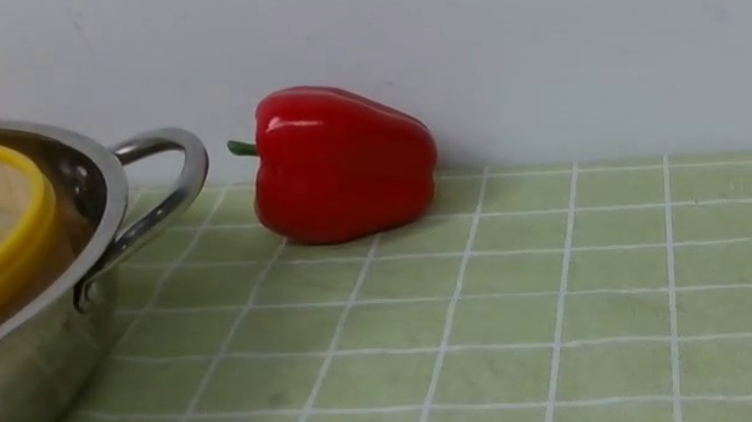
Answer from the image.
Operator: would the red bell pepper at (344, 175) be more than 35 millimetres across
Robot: Yes.
